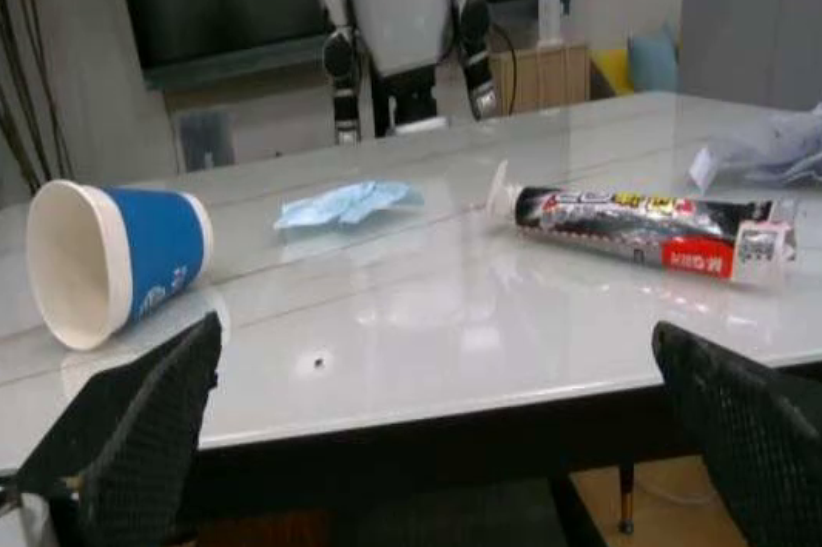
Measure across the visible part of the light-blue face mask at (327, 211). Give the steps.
Physical size ≈ 13.7 cm
Edges: (274, 227), (412, 186)
Size in pixels = √((412 − 274)² + (227 − 186)²) = 144 px
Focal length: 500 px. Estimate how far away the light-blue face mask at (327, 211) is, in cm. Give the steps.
Distance = focal length × physical size / size in pixels = 500 × 13.7 / 144 = 47.6 cm
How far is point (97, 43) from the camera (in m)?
2.372
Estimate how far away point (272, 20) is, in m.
2.237
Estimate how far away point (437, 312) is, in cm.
32.2
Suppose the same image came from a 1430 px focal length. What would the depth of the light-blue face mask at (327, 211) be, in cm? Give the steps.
Distance = focal length × physical size / size in pixels = 1430 × 13.7 / 144 = 136.0 cm
